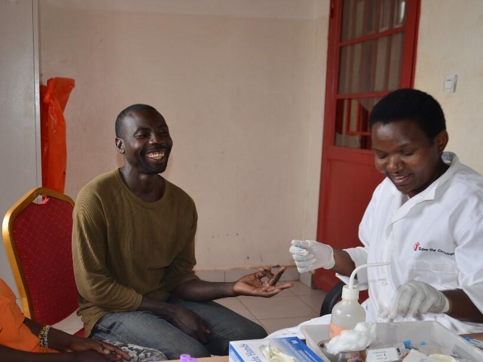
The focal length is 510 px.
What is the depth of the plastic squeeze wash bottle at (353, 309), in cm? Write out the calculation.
Opposite edges: (366, 263), (336, 335)
Actual size ≈ 17.3 cm
Size in the image = √((366 − 336)² + (335 − 263)²) = 78 px
Depth = focal length × actual size ÷ size in the image = 510 × 17.3 ÷ 78 = 113.1 cm
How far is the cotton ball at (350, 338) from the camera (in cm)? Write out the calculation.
Opposite edges: (326, 351), (375, 326)
Actual size ≈ 11.3 cm
Size in the image = √((375 − 326)² + (351 − 326)²) = 55 px
Depth = focal length × actual size ÷ size in the image = 510 × 11.3 ÷ 55 = 104.8 cm
